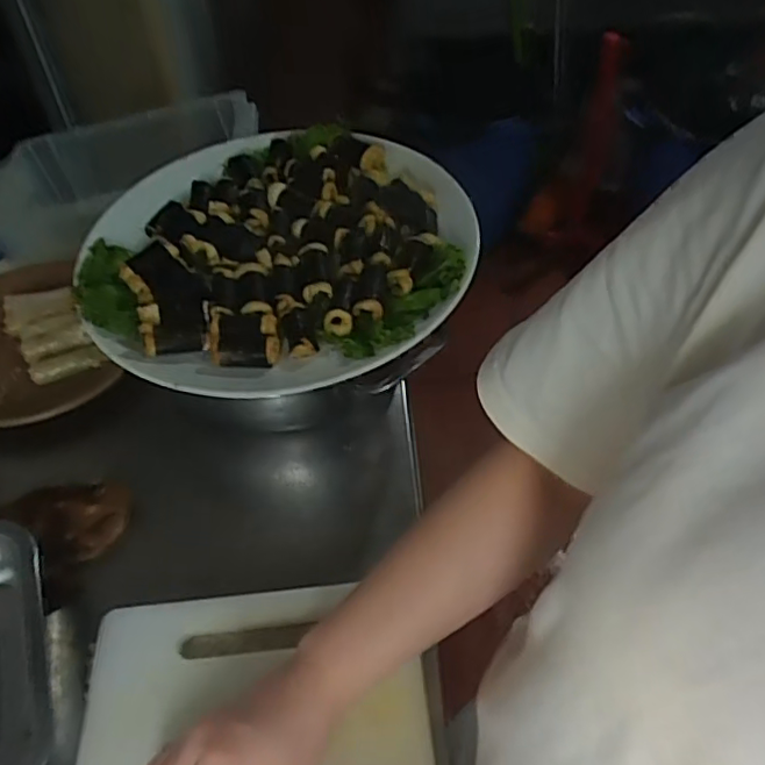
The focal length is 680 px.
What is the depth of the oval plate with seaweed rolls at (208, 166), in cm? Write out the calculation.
Edge pixels: (85, 326), (479, 242)
Actual size ≈ 35.3 cm
Size in pixels = √((479 − 85)² + (326 − 242)²) = 403 px
Depth = focal length × actual size / size in pixels = 680 × 35.3 / 403 = 59.6 cm
